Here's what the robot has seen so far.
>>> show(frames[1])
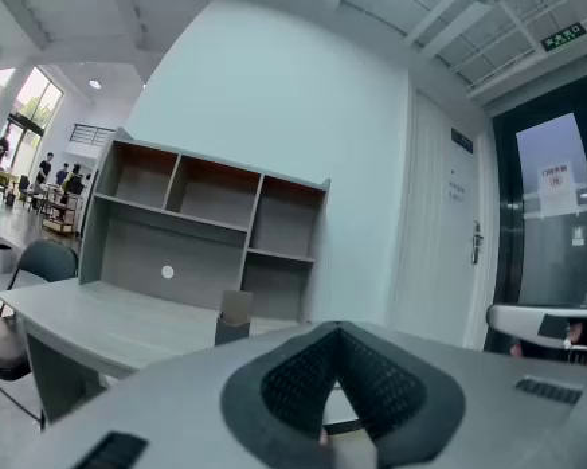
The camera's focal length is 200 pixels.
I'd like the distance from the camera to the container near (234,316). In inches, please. 20.9
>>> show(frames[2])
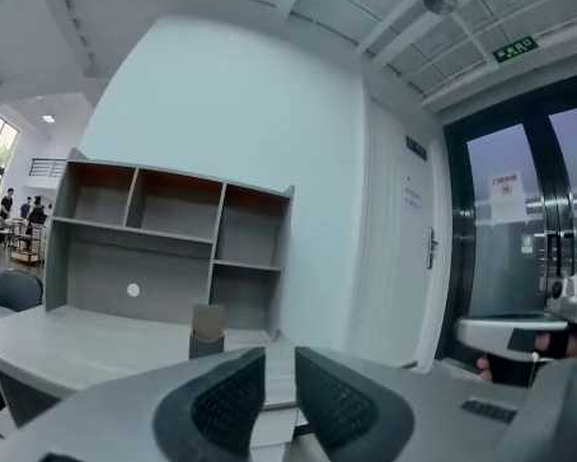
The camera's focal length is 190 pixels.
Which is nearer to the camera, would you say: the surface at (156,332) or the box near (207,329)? box near (207,329)
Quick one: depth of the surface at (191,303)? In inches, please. 25.6
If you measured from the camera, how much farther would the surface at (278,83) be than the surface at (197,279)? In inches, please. 10.0
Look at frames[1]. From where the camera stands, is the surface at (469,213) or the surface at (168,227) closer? surface at (168,227)
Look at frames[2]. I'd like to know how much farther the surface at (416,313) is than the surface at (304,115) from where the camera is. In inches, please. 10.6
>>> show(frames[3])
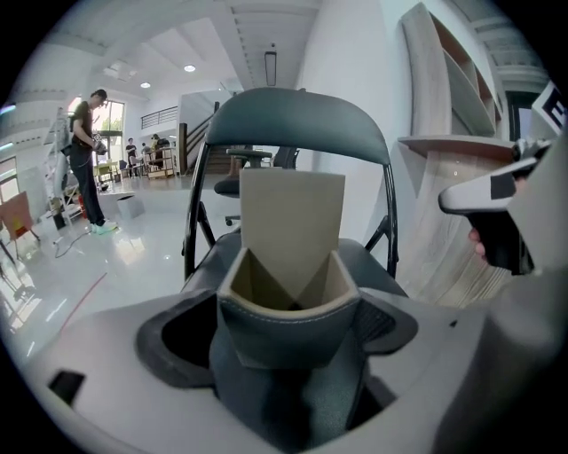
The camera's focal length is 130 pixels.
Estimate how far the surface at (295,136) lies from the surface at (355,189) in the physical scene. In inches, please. 14.2
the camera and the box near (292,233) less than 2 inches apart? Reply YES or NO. NO
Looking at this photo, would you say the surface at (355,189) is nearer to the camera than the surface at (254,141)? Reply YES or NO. NO
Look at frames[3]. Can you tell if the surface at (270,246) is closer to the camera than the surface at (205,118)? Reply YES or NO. YES
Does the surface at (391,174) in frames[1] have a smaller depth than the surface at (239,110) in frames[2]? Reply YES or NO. NO
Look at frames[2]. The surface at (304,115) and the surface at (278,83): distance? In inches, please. 9.1
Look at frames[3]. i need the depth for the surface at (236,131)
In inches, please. 9.7
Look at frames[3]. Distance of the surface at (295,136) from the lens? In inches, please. 10.3
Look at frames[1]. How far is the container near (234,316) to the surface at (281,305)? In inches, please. 12.9
